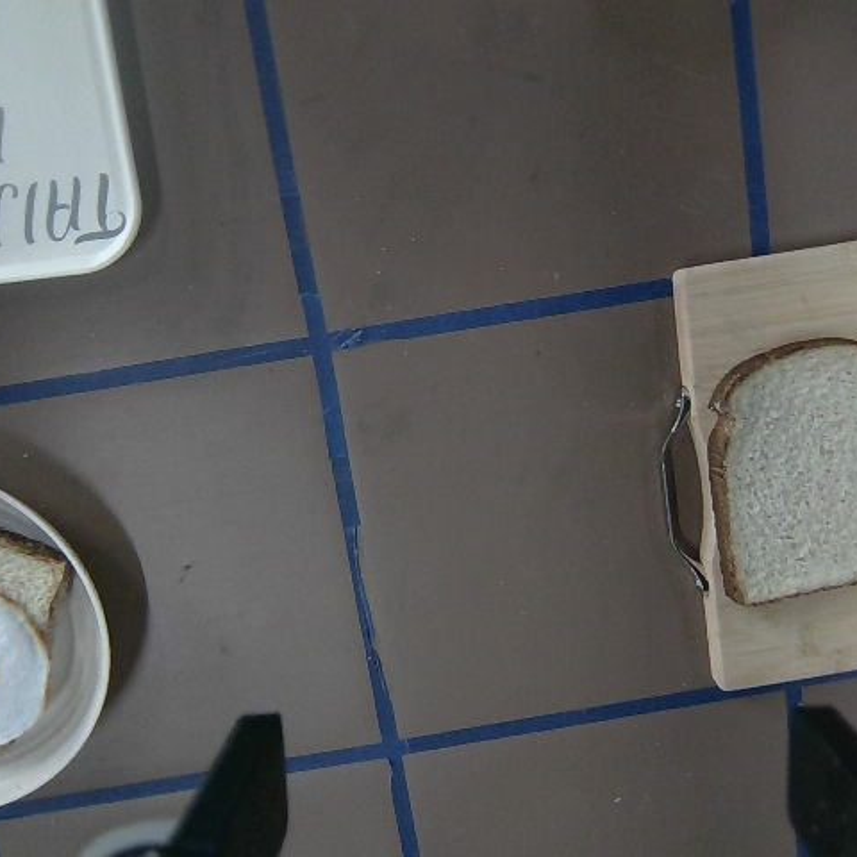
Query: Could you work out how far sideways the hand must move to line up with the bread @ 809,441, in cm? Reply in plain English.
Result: Relative to the jaws, the side-to-side position of the bread @ 809,441 is 16.4 centimetres to the right.
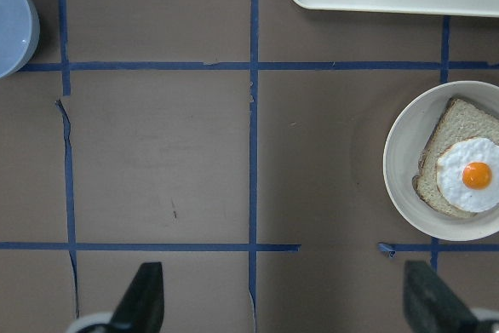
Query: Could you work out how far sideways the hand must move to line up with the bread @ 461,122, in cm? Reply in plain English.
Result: Relative to the jaws, the side-to-side position of the bread @ 461,122 is 24.9 centimetres to the right.
